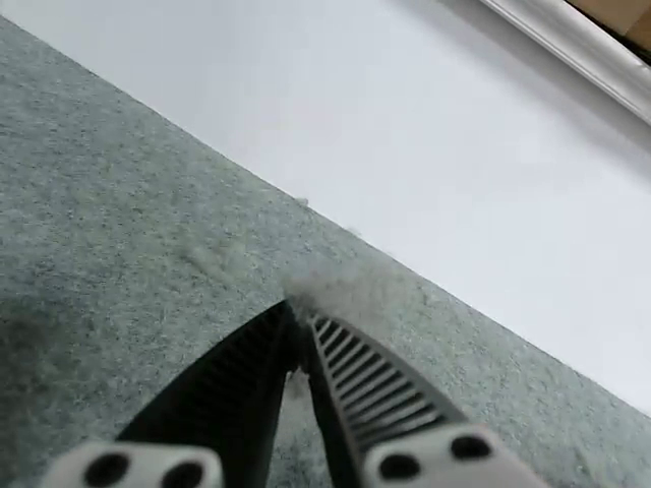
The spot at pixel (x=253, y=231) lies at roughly 37.6 cm from the camera.
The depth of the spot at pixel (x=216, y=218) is 36.2 cm.
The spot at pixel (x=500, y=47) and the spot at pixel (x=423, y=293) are 22.7 cm apart.
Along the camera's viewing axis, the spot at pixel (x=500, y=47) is 36.9 cm out.
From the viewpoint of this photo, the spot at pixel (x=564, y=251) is 44.4 cm away.
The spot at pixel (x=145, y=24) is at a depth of 41.2 cm.
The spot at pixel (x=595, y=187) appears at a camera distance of 40.9 cm.
